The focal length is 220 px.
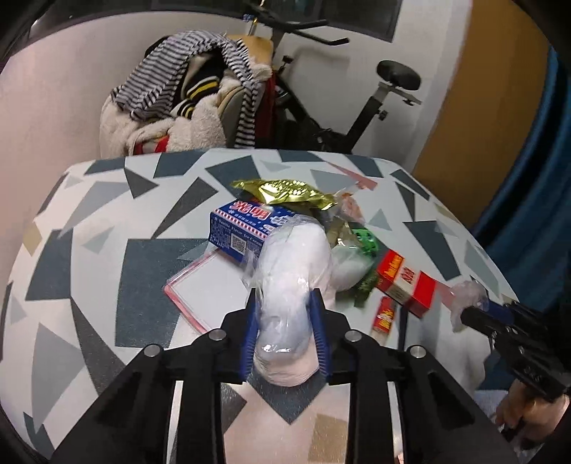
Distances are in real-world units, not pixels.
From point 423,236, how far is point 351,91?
3.379 feet

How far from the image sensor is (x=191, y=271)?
0.766 feet

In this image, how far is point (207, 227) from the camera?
286mm

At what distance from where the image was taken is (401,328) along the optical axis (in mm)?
221

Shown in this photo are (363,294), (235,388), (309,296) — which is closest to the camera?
(309,296)

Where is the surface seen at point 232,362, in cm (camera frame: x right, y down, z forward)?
(-1.8, 4.4, 6.7)

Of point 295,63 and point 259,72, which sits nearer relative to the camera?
point 259,72

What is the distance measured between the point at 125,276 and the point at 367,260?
27.6 cm

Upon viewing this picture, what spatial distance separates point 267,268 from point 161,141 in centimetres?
64.8

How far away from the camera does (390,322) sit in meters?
0.217

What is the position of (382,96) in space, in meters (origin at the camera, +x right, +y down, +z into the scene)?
(0.425, -0.603, 0.729)

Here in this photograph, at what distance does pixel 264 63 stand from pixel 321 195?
736 millimetres

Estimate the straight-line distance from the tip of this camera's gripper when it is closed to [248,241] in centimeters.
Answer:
9.4

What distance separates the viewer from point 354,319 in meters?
0.226

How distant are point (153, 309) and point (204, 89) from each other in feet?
2.057

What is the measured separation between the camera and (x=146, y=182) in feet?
1.095

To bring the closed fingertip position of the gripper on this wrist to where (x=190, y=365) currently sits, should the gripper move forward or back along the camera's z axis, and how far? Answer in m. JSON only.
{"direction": "back", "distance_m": 0.070}

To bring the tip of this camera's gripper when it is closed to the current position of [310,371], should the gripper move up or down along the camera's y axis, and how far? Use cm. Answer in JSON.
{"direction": "down", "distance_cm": 5.4}

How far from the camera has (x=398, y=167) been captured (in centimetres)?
57.9

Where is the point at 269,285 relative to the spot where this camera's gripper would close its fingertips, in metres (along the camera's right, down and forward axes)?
(-0.008, -0.008, -0.007)

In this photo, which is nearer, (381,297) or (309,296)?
(309,296)

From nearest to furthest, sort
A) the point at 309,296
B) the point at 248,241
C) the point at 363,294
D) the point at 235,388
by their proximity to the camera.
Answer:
the point at 309,296 → the point at 235,388 → the point at 248,241 → the point at 363,294

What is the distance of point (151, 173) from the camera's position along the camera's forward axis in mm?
354

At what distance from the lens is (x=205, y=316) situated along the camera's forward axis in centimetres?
20.2

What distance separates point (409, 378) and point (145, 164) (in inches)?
19.81

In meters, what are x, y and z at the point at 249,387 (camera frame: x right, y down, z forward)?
(-0.030, 0.134, 0.161)

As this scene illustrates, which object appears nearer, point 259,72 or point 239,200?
point 239,200
